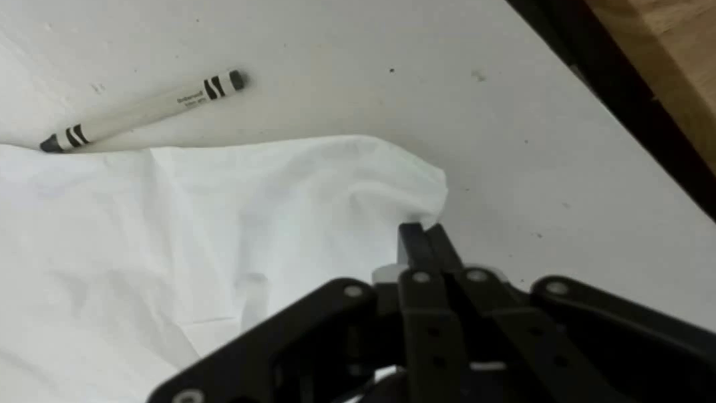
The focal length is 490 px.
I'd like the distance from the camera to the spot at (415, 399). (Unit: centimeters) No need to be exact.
about 8 cm
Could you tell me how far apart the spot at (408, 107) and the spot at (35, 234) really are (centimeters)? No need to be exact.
about 17 cm
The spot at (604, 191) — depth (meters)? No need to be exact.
about 0.21 m
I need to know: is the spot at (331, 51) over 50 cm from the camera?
nope
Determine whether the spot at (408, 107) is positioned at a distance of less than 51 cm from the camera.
yep
